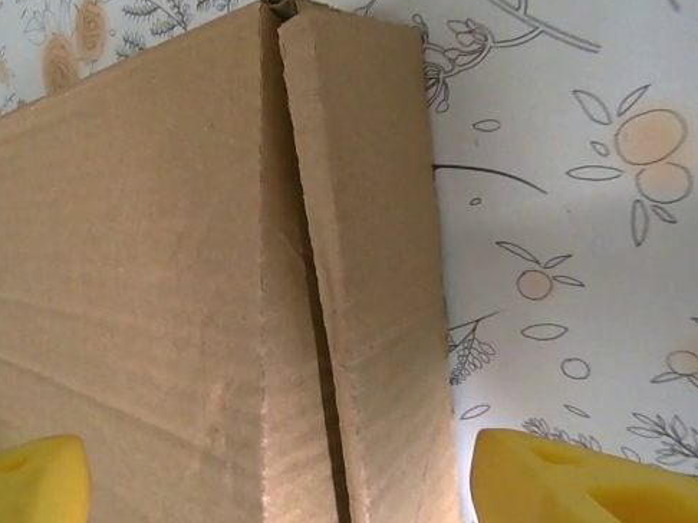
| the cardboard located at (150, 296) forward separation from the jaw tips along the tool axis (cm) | 5.9 |
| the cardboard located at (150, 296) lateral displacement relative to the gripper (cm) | 3.3 to the left |
